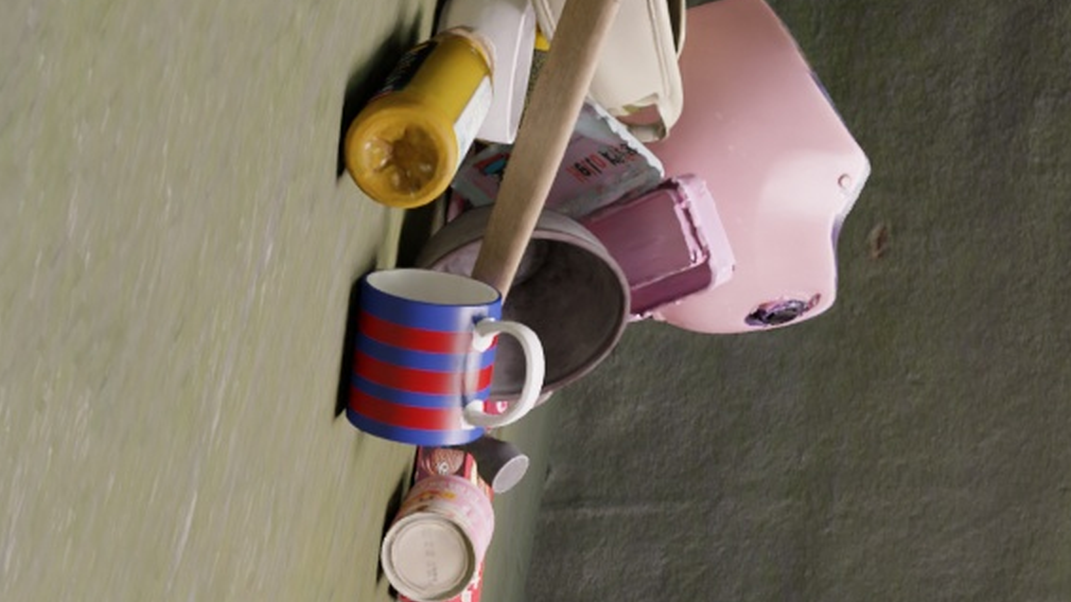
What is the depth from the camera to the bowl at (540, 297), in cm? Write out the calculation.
Opposite edges: (482, 206), (586, 375)
Actual span across the view ≈ 12.3 cm
Span in the image = √((586 - 482)² + (375 - 206)²) = 198 px
Focal length ≈ 1740 px
Distance = focal length · actual span / span in the image = 1740 · 12.3 / 198 = 108.1 cm
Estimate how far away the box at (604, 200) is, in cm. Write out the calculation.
Opposite edges: (489, 146), (705, 292)
Actual span across the view ≈ 16.9 cm
Span in the image = √((705 - 489)² + (292 - 146)²) = 261 px
Distance = focal length · actual span / span in the image = 1740 · 16.9 / 261 = 112.7 cm
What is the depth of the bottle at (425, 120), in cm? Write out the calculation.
Opposite edges: (475, 40), (369, 199)
Actual span across the view ≈ 9.7 cm
Span in the image = √((475 - 369)² + (199 - 40)²) = 191 px
Distance = focal length · actual span / span in the image = 1740 · 9.7 / 191 = 88.4 cm
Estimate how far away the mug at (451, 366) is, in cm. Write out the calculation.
Opposite edges: (349, 357), (545, 359)
Actual span across the view ≈ 10.3 cm
Span in the image = √((545 - 349)² + (359 - 357)²) = 196 px
Distance = focal length · actual span / span in the image = 1740 · 10.3 / 196 = 91.4 cm
